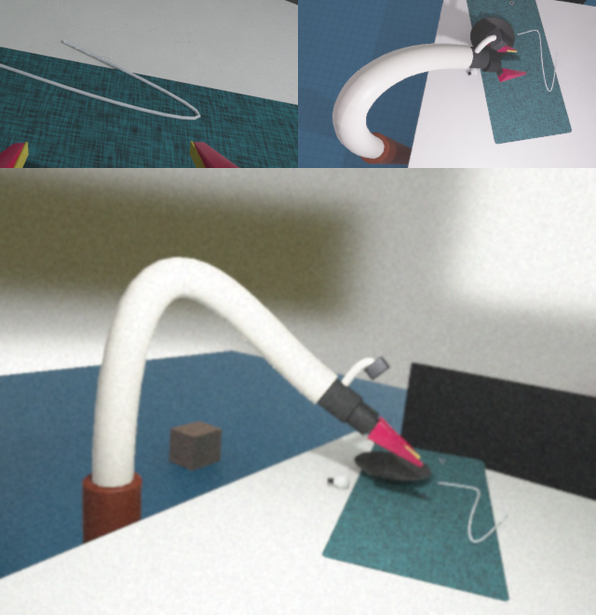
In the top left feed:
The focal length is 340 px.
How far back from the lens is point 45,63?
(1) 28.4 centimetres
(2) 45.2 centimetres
1
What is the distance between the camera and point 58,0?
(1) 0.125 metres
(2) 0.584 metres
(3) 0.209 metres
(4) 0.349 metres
4
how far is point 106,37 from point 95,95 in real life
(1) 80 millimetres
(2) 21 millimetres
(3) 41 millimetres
1
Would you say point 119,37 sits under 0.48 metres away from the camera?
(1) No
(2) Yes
2
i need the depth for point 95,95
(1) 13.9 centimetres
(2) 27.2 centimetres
2
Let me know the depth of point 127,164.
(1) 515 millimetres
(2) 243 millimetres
2
